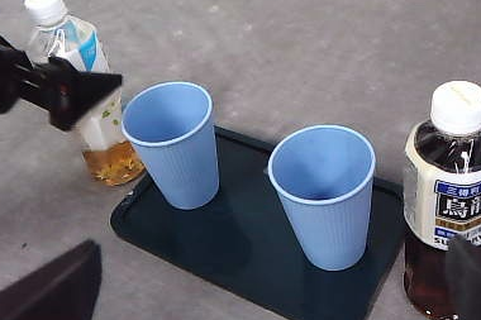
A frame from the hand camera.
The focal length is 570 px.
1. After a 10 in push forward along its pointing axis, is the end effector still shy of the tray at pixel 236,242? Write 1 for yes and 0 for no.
1
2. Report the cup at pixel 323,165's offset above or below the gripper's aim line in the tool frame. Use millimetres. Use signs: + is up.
-141
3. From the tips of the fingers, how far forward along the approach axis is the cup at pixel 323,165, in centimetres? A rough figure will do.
34
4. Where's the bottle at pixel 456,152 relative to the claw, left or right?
right
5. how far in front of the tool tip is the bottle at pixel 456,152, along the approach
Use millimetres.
206
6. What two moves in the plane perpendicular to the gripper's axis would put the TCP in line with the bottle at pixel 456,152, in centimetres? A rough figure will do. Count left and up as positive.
[-11, -7]
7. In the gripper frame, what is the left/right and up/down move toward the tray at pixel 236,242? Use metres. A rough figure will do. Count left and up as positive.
[0.03, -0.22]
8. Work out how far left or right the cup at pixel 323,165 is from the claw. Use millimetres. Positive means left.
-43
